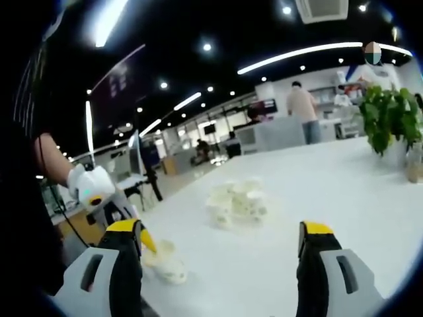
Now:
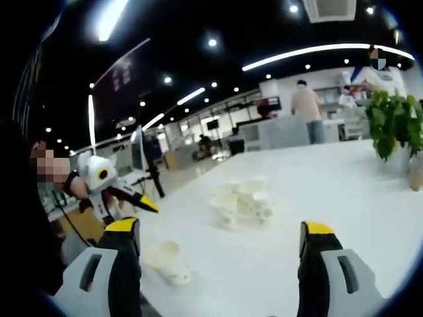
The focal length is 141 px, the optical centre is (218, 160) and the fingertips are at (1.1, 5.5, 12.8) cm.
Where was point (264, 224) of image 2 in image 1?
[259, 223]
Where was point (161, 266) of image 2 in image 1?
[156, 263]
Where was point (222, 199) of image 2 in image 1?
[217, 199]
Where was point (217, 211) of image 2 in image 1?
[213, 211]
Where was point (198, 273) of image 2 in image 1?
[195, 274]
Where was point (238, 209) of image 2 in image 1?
[233, 208]
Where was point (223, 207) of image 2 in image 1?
[217, 207]
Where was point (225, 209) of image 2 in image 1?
[220, 208]
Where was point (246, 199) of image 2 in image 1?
[240, 199]
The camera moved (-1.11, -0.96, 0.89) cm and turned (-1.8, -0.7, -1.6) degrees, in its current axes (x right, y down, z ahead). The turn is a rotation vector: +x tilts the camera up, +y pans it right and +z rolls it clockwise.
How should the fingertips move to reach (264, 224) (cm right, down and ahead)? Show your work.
Match in image 1: (259, 223)
Lens distortion: too large to triangulate
Estimated depth ≈ 31.1 cm
Right of the camera ≈ 11.2 cm
Down from the camera ≈ 16.0 cm
Offset = (right, down, depth) - fingertips = (11.2, 16.0, 31.1) - (1.1, 5.5, 12.8) = (10.1, 10.5, 18.3) cm
Between the fingers? no
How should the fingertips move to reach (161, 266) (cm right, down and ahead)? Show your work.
Match in image 1: (156, 263)
Lens distortion: too large to triangulate
Estimated depth ≈ 16.5 cm
Right of the camera ≈ -9.3 cm
Down from the camera ≈ 17.1 cm
Offset = (right, down, depth) - fingertips = (-9.3, 17.1, 16.5) - (1.1, 5.5, 12.8) = (-10.4, 11.6, 3.7) cm
Between the fingers? no
